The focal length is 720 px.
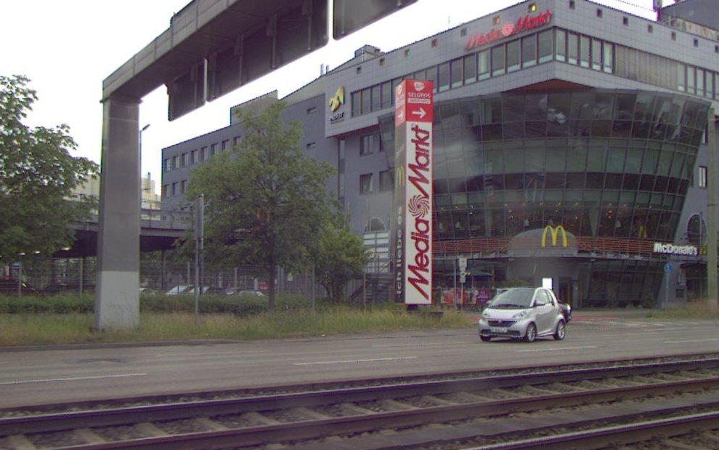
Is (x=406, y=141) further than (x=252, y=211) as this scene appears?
Yes

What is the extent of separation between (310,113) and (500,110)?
2355 centimetres

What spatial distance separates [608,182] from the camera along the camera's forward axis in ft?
186

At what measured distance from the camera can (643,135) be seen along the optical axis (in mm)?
57028

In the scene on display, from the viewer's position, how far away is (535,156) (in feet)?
185

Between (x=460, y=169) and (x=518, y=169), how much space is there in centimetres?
431

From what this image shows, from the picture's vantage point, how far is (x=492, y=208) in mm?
63773

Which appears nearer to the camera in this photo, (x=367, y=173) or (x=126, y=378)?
(x=126, y=378)

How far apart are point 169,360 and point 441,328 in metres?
13.0

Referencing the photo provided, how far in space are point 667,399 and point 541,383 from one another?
197 centimetres

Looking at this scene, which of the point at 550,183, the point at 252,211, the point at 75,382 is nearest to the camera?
the point at 75,382

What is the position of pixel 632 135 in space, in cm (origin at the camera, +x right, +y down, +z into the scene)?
(1958, -616, 5642)

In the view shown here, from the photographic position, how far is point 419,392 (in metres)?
9.30

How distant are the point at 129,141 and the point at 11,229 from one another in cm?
418

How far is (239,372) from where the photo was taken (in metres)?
10.5

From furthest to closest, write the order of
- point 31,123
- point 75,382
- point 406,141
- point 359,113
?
point 359,113 > point 406,141 > point 31,123 > point 75,382

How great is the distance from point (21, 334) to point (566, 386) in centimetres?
689

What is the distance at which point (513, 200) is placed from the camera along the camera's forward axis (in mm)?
58214

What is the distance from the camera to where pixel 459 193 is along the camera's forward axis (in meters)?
58.4

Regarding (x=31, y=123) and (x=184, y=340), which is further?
(x=31, y=123)

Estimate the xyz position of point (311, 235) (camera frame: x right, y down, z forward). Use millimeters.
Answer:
(-1915, 375, 28075)

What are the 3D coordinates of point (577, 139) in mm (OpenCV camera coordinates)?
(15768, -5931, 56317)

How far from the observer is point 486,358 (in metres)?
13.3
